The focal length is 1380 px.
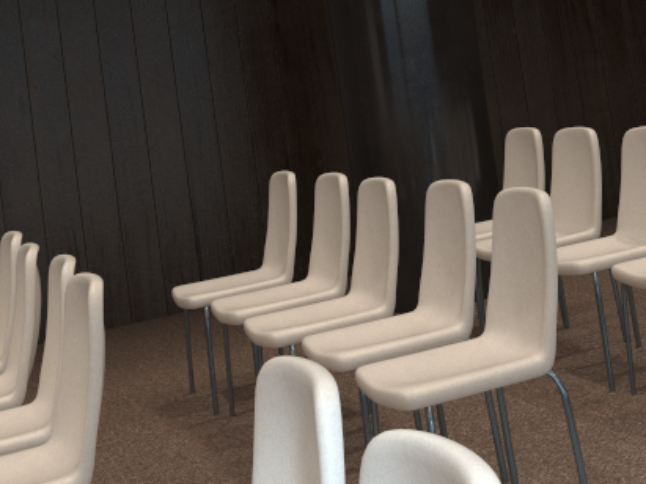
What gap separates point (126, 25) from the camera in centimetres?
853

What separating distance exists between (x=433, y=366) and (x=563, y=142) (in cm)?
242

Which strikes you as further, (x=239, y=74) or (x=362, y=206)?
(x=239, y=74)

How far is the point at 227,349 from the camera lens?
588cm

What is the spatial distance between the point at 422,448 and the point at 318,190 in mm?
4246

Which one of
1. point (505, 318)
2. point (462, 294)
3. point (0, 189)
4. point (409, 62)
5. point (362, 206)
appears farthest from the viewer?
point (0, 189)

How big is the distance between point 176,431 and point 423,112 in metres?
2.26

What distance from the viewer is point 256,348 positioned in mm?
5420

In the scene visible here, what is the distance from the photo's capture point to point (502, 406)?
14.1 ft

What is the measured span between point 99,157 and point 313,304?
3.56 m

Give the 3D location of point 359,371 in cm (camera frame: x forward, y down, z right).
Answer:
(407, 35, 11)

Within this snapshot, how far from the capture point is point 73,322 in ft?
12.5

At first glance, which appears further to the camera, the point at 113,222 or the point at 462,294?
the point at 113,222

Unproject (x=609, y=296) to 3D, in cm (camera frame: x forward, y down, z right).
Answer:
(697, 28, 142)

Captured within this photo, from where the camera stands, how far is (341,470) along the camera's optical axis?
6.49 feet

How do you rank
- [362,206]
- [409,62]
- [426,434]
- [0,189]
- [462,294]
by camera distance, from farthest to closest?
[0,189] → [409,62] → [362,206] → [462,294] → [426,434]

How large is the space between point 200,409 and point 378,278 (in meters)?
1.31

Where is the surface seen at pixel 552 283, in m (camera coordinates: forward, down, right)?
(3.82, 0.12, 0.62)

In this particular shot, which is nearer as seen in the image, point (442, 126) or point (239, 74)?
point (442, 126)

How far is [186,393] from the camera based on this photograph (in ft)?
21.4

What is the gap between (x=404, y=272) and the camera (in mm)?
7447

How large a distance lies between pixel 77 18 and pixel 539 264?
5130 millimetres

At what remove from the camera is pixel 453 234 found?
4.64m
